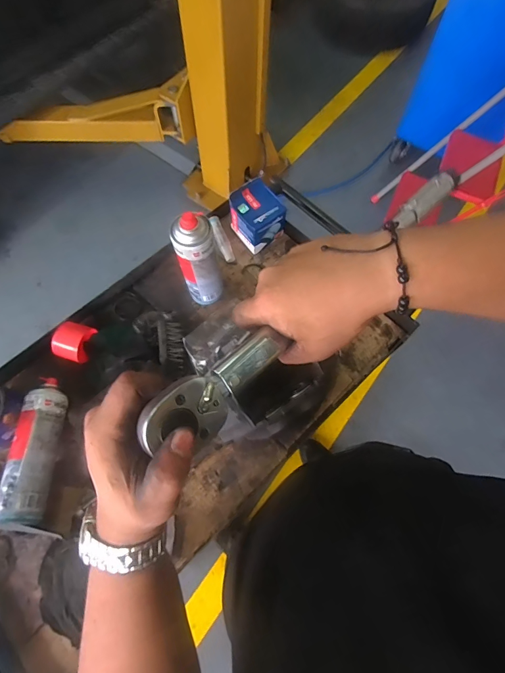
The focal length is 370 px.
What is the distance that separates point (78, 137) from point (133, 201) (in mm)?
365

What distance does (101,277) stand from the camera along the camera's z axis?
1.811 m

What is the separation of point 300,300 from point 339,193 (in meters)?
1.982

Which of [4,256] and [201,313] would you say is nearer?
[201,313]

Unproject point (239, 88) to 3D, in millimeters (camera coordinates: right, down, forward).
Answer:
(-57, -1052, 1564)

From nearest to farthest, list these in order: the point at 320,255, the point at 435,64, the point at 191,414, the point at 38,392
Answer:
the point at 191,414
the point at 320,255
the point at 38,392
the point at 435,64

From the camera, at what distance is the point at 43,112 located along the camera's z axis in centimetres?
161.6

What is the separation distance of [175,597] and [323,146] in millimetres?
2344

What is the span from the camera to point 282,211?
2.304ft

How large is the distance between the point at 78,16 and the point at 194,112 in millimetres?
520

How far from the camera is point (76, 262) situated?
1.786 meters

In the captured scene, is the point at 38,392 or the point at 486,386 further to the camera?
the point at 486,386

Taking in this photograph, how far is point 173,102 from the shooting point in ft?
4.941

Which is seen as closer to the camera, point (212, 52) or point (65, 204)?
point (212, 52)

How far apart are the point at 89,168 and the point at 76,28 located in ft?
1.930

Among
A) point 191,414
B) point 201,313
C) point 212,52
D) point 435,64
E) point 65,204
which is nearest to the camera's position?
point 191,414

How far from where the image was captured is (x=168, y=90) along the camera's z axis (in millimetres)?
1521

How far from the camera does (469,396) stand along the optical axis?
4.339 feet

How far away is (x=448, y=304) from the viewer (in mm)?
261

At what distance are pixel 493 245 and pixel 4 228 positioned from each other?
83.26 inches

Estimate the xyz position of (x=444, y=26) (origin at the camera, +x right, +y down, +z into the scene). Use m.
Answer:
(0.762, -1.229, 1.462)

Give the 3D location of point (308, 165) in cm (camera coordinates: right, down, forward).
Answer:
(31.5, -96.6, 208.9)

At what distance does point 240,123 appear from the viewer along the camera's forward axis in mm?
1678
